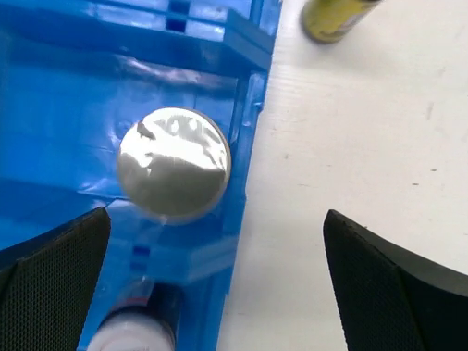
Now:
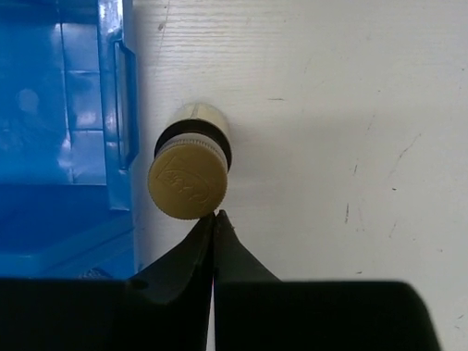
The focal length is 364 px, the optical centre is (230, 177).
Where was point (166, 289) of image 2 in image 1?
on the gripper
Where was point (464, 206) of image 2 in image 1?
out of view
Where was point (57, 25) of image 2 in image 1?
out of view
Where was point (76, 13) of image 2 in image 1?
out of view
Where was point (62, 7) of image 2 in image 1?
out of view
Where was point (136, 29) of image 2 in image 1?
out of view
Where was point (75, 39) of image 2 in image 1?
out of view
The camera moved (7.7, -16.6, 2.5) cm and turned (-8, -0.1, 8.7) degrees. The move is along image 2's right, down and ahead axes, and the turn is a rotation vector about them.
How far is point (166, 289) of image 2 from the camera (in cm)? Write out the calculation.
Match in image 1: it moves with the camera, so can't triangulate
Depth ~ 7.1 cm
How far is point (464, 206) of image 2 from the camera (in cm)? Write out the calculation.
Match in image 1: out of view, so can't triangulate
Depth ~ 30.2 cm
